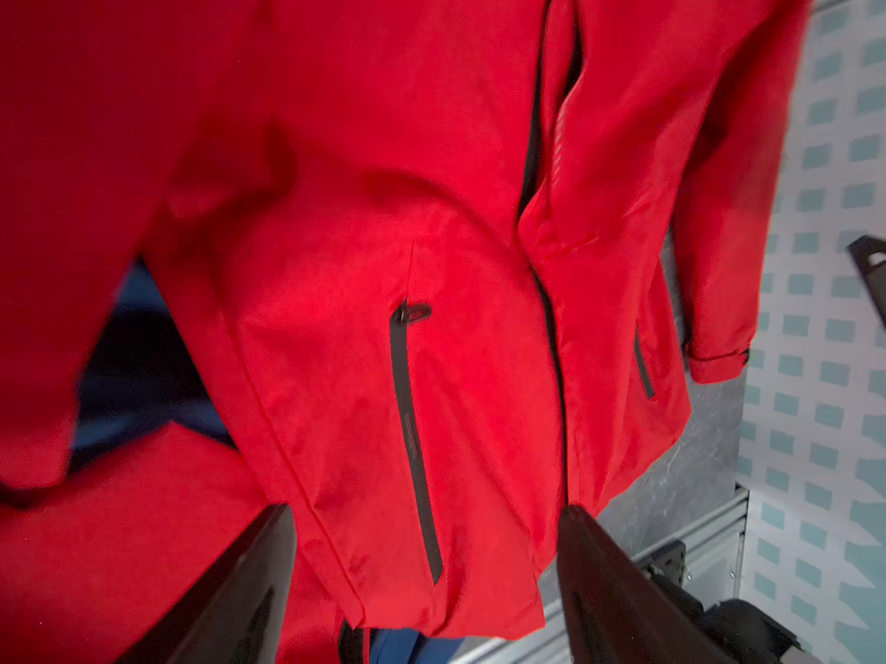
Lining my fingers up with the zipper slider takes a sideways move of 0.6 cm left.
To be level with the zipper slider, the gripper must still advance 13.8 cm.
